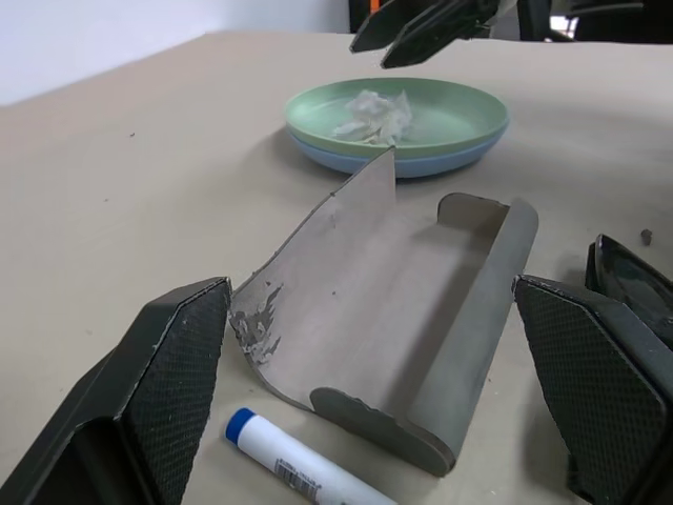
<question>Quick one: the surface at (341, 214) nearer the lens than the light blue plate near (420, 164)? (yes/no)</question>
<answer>yes</answer>
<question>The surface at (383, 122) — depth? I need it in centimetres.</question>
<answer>32.9 cm</answer>
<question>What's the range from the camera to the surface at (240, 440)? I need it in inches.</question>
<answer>6.0 in</answer>
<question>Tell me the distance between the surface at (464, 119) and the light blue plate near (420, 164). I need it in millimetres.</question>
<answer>114 mm</answer>
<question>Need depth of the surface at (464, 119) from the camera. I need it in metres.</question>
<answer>0.371 m</answer>
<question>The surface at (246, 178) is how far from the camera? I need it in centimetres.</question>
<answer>33.3 cm</answer>
